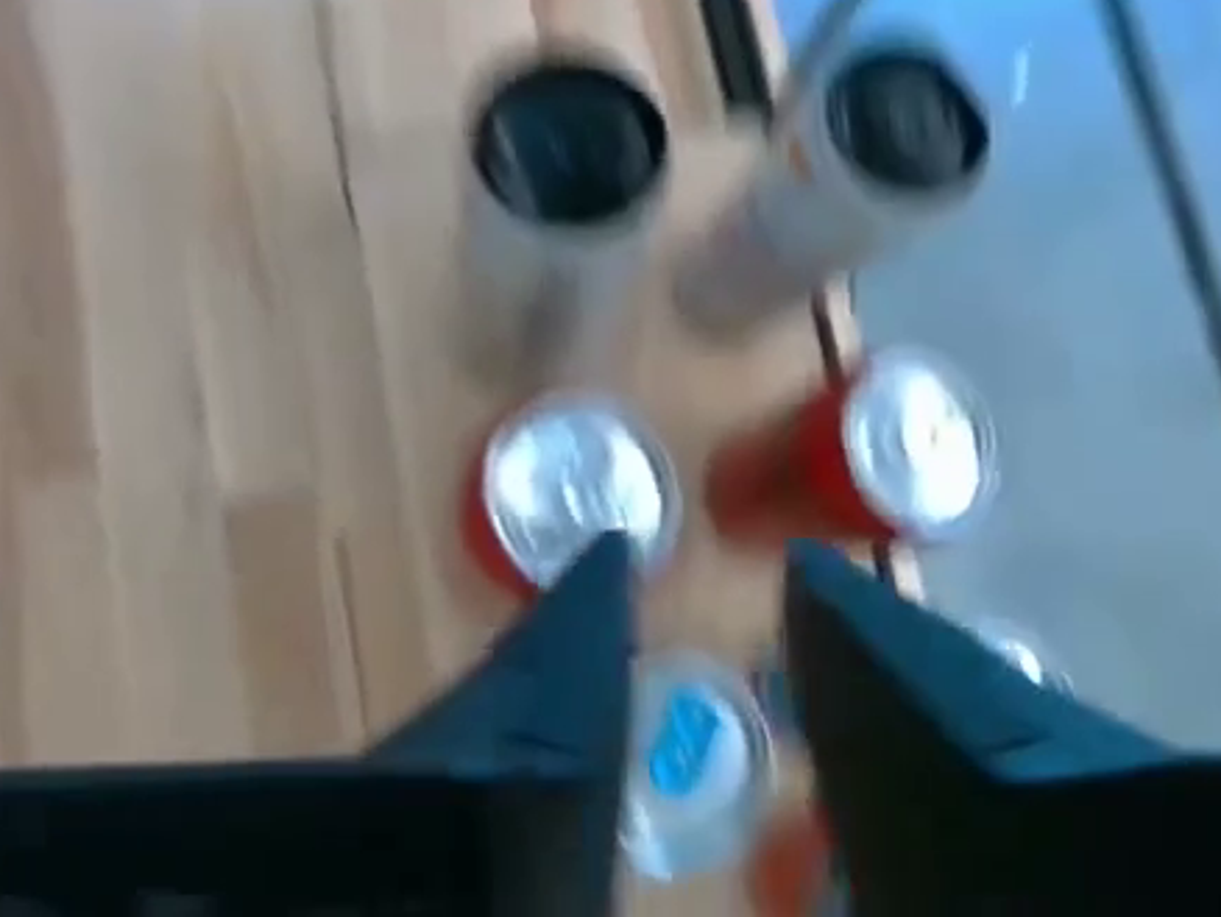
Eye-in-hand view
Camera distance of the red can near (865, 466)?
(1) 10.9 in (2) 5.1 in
1
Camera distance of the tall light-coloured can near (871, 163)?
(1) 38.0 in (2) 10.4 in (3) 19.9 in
2
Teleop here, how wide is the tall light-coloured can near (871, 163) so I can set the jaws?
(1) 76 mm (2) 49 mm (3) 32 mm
2
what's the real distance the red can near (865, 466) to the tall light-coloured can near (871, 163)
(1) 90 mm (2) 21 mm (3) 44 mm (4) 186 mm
1
